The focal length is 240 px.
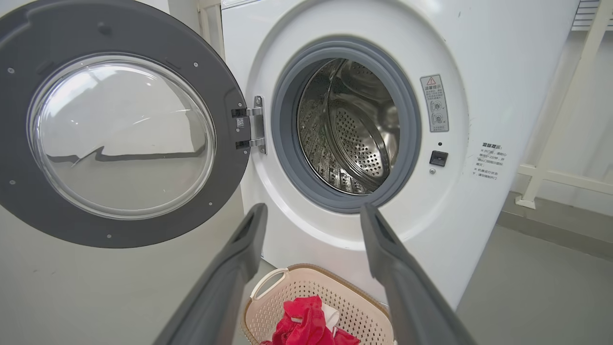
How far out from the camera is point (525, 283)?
73.0 centimetres

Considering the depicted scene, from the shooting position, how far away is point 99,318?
0.60 metres

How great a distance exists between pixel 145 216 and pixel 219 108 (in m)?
0.28

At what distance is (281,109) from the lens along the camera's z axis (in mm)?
521

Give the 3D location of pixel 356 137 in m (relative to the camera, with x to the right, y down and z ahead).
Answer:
(0.165, -0.181, 0.774)

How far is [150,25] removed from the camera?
381mm

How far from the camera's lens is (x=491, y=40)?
0.26 meters

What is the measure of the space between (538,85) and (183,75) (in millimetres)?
531

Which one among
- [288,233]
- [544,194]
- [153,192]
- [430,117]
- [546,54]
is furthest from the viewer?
[544,194]

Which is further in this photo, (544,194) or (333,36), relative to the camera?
(544,194)

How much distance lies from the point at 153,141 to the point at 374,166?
23.92 inches

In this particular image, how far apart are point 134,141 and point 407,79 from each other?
48.5cm

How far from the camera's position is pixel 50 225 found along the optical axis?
1.295ft

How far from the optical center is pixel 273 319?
55.6 centimetres

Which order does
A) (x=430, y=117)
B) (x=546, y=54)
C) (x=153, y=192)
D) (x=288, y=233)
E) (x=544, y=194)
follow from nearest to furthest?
1. (x=546, y=54)
2. (x=430, y=117)
3. (x=153, y=192)
4. (x=288, y=233)
5. (x=544, y=194)

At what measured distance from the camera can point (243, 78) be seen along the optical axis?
0.53 metres

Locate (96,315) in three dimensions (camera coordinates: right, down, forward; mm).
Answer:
(-557, 328, 605)

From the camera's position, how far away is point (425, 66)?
32.3 cm

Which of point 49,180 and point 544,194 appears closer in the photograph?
point 49,180

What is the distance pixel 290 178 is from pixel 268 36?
29.9 centimetres

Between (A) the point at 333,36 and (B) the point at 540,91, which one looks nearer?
(B) the point at 540,91

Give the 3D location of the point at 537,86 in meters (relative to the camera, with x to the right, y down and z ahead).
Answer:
(0.259, -0.119, 0.249)

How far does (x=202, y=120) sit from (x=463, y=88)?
17.90 inches
